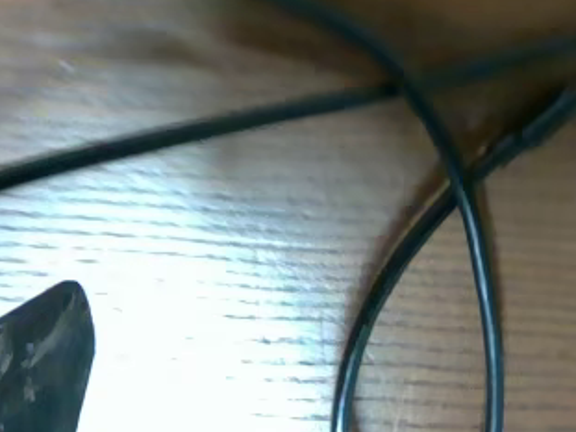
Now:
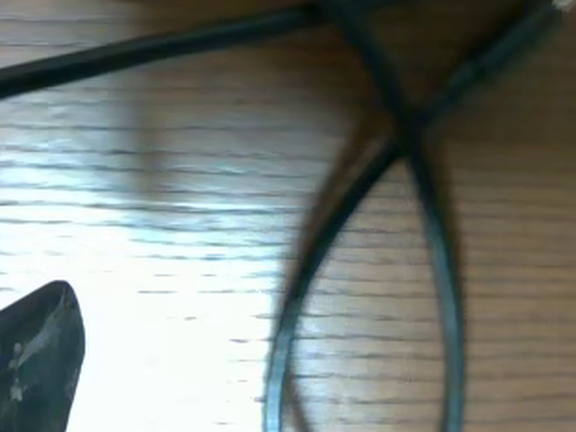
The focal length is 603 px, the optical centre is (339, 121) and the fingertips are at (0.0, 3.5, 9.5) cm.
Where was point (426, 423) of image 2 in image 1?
out of view
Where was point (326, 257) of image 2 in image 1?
[386, 293]
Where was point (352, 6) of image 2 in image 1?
[419, 82]
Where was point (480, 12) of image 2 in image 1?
[522, 92]
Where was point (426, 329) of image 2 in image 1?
[470, 360]
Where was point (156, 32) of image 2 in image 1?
[258, 102]
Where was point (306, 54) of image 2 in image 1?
[379, 122]
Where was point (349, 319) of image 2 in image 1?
[403, 349]
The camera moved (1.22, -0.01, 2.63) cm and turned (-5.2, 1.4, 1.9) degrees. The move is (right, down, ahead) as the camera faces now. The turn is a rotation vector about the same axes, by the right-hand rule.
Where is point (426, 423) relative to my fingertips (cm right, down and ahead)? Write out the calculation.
Match in image 1: out of view, so can't triangulate
Estimated depth ≈ 14.2 cm
Right of the camera = (x − centre x) × depth ÷ focal length = (426 − 339) × 14.2 ÷ 603 = 2.0 cm
Down from the camera = (y − centre y) × depth ÷ focal length = (423 − 121) × 14.2 ÷ 603 = 7.1 cm
From the fingertips = (right, down, depth) − fingertips = (2.0, 7.1, 14.2) − (0.0, 3.5, 9.5) = (2.0, 3.6, 4.7) cm
Between the fingers? no
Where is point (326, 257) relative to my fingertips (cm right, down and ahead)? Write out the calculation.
Match in image 1: (386, 293)
Lens distortion: small
Corrected for the turn = (386, 293) rotated by (5.2, -1.4, -1.9) degrees = (375, 234)
Parallax in x = 375 − 326 = 49 px
Pixels from centre = 375 − 339 = 36 px
Depth = (focal length × move right − pixels from centre × move ahead) ÷ parallax = (603 × 1.22 − 36 × 2.63) ÷ 49 = (735.66 − 94.68) ÷ 49 = 640.98 ÷ 49 = 13.1 cm
Right of the camera = (x − centre x) × depth ÷ focal length = (326 − 339) × 13.1 ÷ 603 = -0.3 cm
Down from the camera = (y − centre y) × depth ÷ focal length = (257 − 121) × 13.1 ÷ 603 = 3.0 cm
From the fingertips = (right, down, depth) − fingertips = (-0.3, 3.0, 13.1) − (0.0, 3.5, 9.5) = (-0.3, -0.5, 3.6) cm
Between the fingers? no
